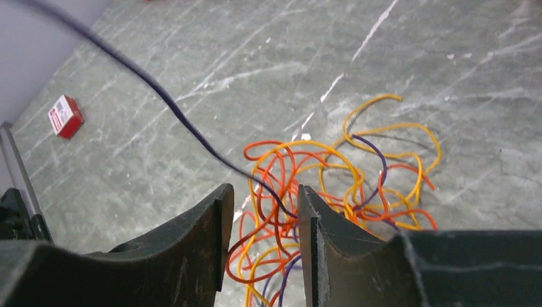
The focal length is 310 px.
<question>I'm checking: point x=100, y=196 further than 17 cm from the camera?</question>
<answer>Yes</answer>
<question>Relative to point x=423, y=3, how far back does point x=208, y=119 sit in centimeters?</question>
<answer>6.4 cm more distance.</answer>
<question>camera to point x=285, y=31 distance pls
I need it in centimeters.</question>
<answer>Approximately 31.4 cm.</answer>
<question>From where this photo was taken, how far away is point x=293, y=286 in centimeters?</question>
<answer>Point x=293, y=286 sits about 20.8 cm away.</answer>
